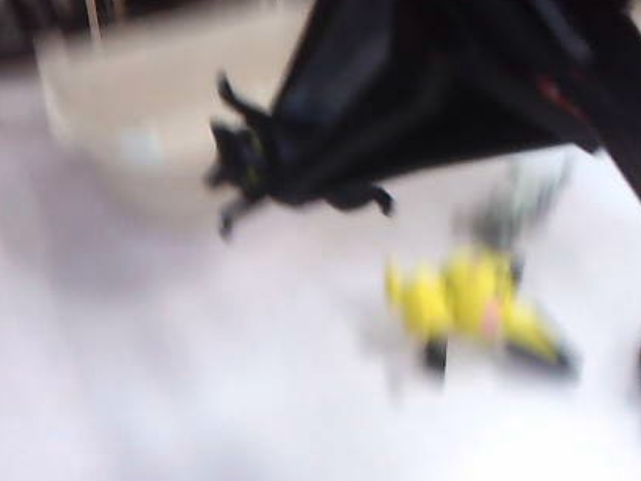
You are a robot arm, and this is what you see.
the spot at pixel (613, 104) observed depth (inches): 5.1
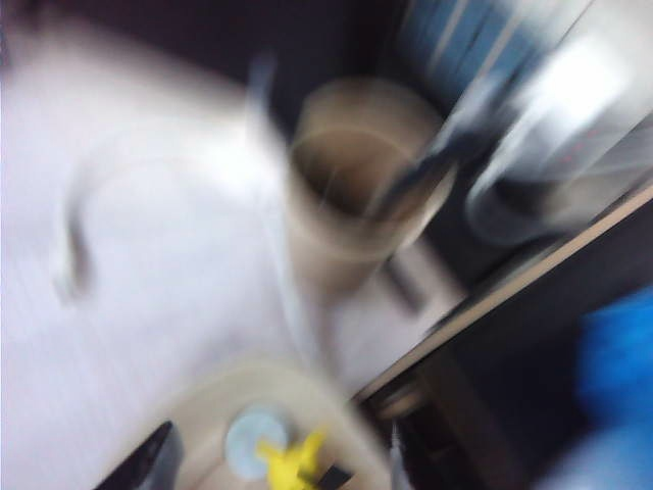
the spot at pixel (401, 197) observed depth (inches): 8.9
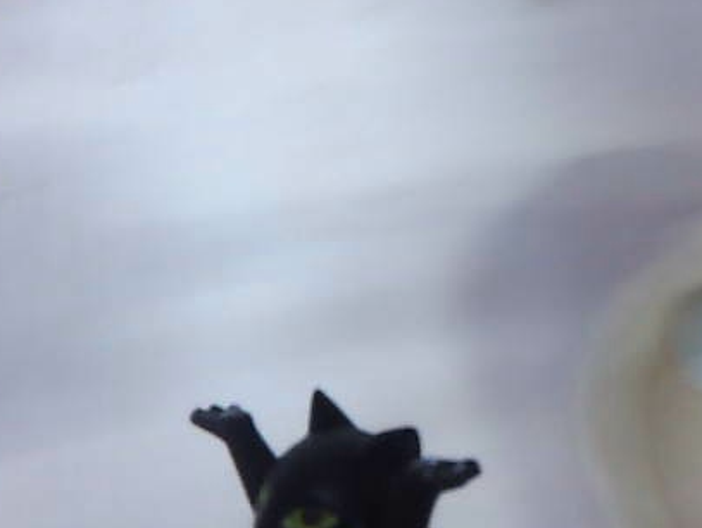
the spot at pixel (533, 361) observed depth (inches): 8.5
